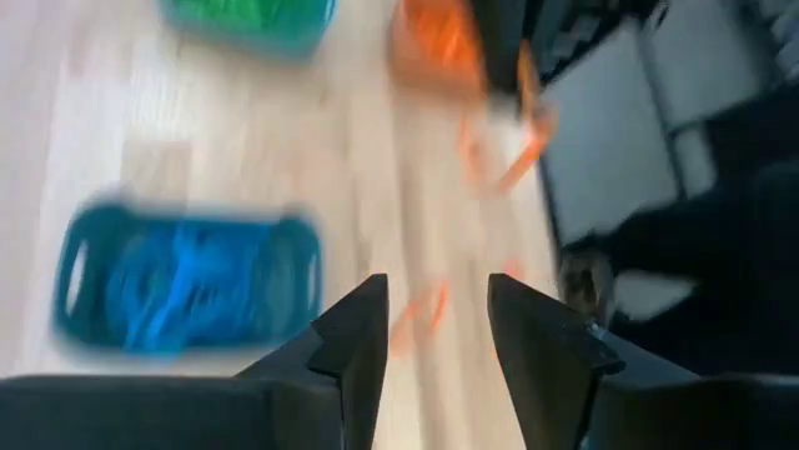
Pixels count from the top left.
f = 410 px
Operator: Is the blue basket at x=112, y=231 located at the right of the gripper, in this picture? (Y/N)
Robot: N
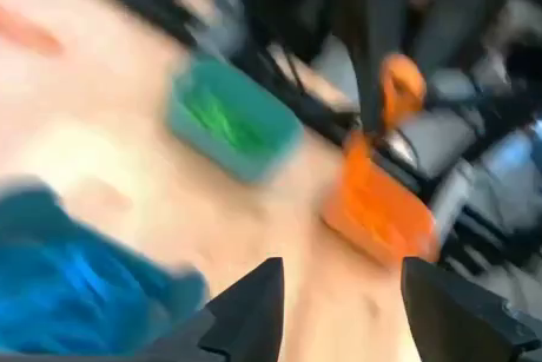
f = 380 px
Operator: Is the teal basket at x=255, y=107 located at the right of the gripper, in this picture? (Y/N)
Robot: N
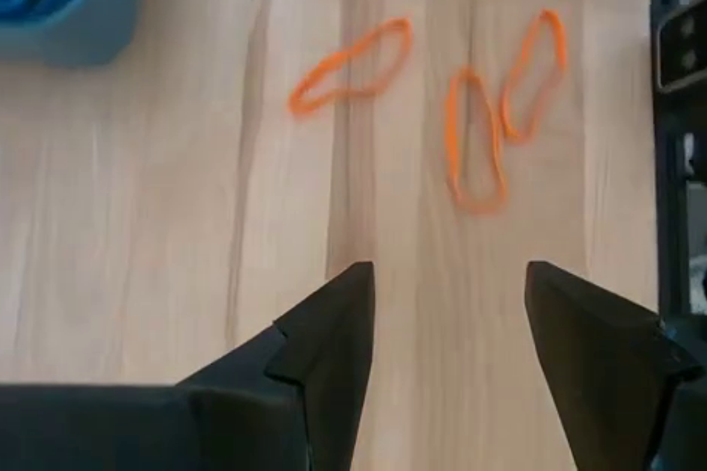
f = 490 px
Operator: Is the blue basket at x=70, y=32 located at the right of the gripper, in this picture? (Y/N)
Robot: N
